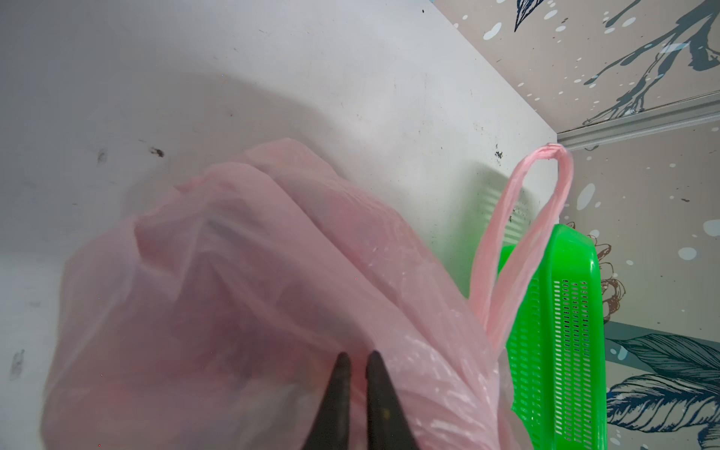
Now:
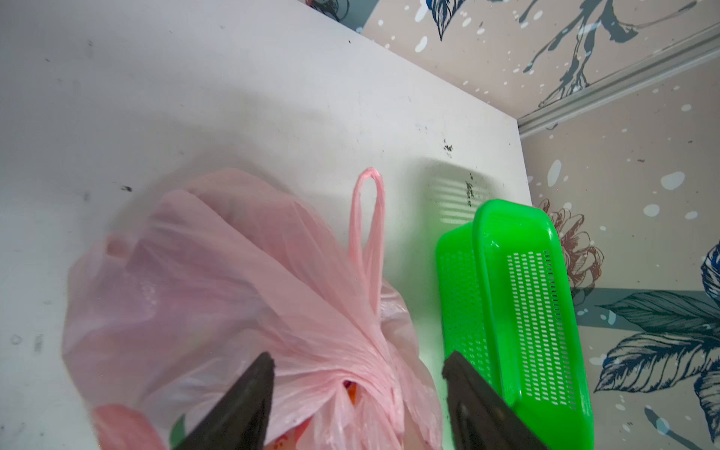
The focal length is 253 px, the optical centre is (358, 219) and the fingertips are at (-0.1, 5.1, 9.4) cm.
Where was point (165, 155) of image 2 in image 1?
[209, 114]
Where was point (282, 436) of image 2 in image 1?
out of view
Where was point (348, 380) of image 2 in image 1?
out of view
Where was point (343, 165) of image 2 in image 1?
[403, 159]
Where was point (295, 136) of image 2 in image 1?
[358, 115]
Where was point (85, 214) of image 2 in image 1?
[99, 180]
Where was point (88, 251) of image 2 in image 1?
[100, 235]
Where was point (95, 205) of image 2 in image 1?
[113, 169]
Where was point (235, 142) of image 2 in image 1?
[294, 111]
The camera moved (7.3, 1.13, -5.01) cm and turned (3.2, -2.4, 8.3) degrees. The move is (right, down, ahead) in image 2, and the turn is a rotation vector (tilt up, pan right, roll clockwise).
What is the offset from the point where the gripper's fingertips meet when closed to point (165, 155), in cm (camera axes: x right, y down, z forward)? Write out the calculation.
Same point in image 1: (209, 114)
Lens distortion: small
Without the rotation = (209, 114) rotated by (-3.2, 2.4, -8.3) degrees = (214, 153)
Disparity in x = 214 - 165 = 49 px
Pixels from centre = 214 - 358 = -144 px
Depth = (focal length * move right - pixels from centre * move ahead) / disparity = (253 * 7.3 - (-144) * (-5.01)) / 49 = (1846.9 - 721.44) / 49 = 1125.46 / 49 = 23.0 cm
Right of the camera ≈ -17.6 cm
Down from the camera ≈ -5.4 cm
From the fingertips = (right, down, depth) - fingertips = (-17.6, -5.4, 23.0) - (-0.1, 5.1, 9.4) = (-17.5, -10.5, 13.6) cm
Between the fingers? no
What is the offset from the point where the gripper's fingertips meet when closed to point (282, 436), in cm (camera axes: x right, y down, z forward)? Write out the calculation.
Same point in image 1: out of view, so can't triangulate
Estimated depth ≈ 10.9 cm
Right of the camera ≈ -3.3 cm
Down from the camera ≈ 8.8 cm
From the fingertips = (right, down, depth) - fingertips = (-3.3, 8.8, 10.9) - (-0.1, 5.1, 9.4) = (-3.2, 3.7, 1.5) cm
Between the fingers? no
